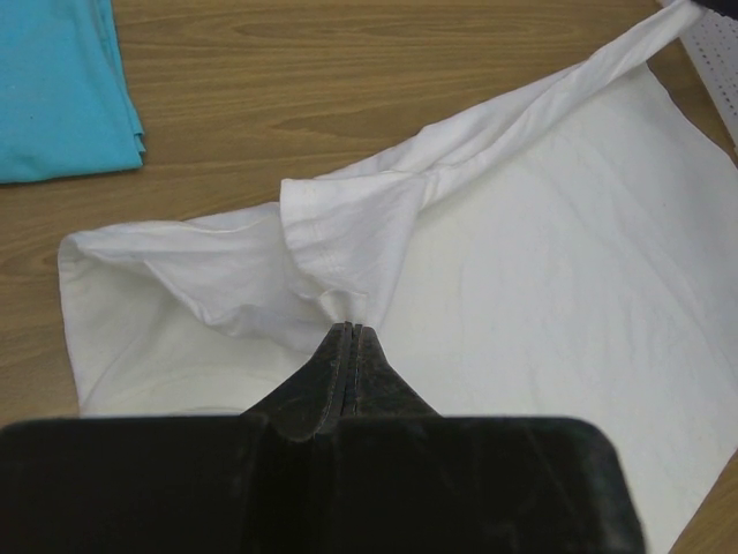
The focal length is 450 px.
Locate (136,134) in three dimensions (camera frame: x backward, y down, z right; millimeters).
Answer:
(-304, -101, -160)

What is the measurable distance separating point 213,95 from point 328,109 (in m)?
0.090

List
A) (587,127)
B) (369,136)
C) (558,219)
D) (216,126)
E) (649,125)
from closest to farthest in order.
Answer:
(216,126), (369,136), (558,219), (587,127), (649,125)

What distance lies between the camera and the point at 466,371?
0.343 meters

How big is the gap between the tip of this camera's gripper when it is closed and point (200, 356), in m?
0.171

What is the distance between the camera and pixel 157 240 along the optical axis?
0.268m

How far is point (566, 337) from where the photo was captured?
384mm

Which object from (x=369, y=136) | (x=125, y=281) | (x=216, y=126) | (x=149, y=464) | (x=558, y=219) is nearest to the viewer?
(x=149, y=464)

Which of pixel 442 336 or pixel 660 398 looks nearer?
pixel 442 336

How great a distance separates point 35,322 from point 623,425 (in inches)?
17.24

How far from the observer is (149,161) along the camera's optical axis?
1.028 feet

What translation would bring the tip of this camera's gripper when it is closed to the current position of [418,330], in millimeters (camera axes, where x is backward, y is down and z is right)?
(-189, 19, 40)

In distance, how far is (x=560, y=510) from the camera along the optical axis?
30 millimetres

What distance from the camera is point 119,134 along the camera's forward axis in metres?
0.296

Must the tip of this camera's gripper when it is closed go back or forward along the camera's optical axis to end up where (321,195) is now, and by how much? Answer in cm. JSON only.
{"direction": "forward", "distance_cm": 12.7}

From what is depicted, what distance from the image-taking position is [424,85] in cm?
41.7

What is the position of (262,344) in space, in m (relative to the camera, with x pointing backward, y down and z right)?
(-0.296, 0.040, -0.072)

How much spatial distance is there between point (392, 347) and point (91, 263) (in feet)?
0.675

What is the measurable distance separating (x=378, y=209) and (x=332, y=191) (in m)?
0.031

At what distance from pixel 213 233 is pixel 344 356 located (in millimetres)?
198

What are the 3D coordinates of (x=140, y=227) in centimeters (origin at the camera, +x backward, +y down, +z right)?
(-26.7, -3.3, -13.8)

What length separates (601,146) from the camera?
469 mm

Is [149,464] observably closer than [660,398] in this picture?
Yes

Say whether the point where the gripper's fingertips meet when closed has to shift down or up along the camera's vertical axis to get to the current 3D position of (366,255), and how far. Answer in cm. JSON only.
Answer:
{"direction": "up", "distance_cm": 3.2}

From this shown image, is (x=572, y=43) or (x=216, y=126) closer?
(x=216, y=126)

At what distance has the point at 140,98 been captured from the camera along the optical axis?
324 millimetres

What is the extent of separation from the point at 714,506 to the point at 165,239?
1.599 ft
